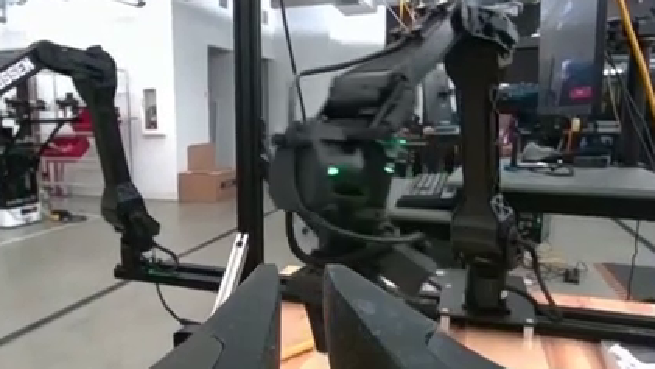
> 460cm — is point <80, 363> closer than that to the camera?
yes
> 300cm — is point <150, 349> closer than that to the camera?
yes
> 900cm — is point <70, 200> closer than that to the camera?
yes
> 210cm — is point <123, 17> closer than that to the camera?
no
> 30cm — is point <465, 218> closer than that to the camera?
no
> 300cm — is point <145, 94> closer than that to the camera?
no
